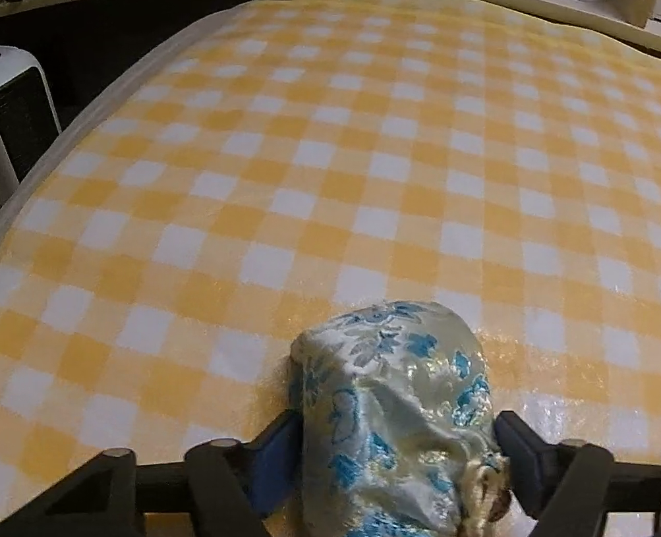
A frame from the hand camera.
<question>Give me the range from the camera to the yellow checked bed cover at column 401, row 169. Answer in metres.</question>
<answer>0.247 m</answer>
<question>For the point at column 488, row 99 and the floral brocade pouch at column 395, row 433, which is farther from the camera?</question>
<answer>the point at column 488, row 99</answer>
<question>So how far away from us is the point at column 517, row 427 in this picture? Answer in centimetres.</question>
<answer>11.7 cm</answer>
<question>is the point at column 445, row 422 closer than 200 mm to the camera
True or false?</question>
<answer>true</answer>
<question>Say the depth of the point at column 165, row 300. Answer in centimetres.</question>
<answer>18.8 cm</answer>
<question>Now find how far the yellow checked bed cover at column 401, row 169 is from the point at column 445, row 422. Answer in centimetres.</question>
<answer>16.0 cm</answer>
